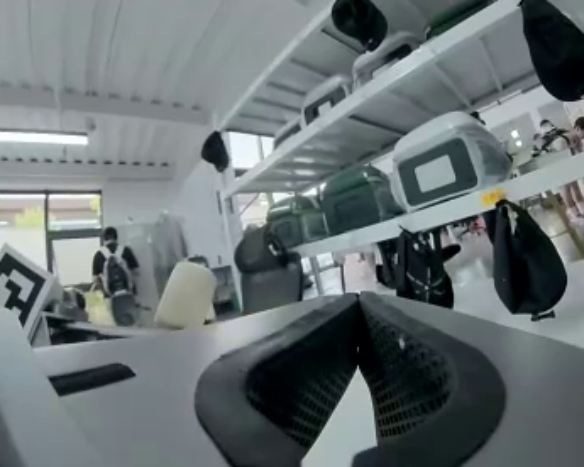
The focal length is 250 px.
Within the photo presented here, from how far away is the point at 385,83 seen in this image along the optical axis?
607 mm

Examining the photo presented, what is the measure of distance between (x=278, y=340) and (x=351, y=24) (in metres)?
0.858

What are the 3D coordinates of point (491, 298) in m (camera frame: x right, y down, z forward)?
(0.712, 0.283, 0.777)

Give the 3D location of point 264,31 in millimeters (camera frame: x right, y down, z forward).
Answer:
(-333, -1740, 1842)

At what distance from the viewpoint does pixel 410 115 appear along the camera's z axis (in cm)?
91.6

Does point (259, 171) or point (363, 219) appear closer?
point (363, 219)

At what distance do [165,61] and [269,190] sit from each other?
5.827ft

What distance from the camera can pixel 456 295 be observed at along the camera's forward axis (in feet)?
3.174

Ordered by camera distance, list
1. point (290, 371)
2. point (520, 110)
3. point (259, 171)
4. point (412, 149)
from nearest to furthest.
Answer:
point (290, 371), point (412, 149), point (259, 171), point (520, 110)

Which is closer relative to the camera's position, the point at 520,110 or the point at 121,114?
the point at 121,114

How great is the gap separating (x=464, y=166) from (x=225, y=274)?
438.8cm

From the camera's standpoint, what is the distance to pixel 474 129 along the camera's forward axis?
0.514 meters

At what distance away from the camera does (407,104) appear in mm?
789

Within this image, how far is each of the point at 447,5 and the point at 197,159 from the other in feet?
12.819

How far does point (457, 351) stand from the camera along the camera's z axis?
6.4 cm

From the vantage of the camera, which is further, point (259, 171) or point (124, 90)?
point (124, 90)

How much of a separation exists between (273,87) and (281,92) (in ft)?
0.259

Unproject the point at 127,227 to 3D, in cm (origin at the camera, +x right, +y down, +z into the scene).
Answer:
(-242.7, 0.2, 368.8)

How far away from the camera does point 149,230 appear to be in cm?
386.4

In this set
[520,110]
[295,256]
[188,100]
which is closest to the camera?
[295,256]

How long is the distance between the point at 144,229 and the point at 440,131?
165.36 inches

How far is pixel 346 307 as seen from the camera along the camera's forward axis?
10.3 centimetres

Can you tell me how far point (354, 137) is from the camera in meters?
1.053
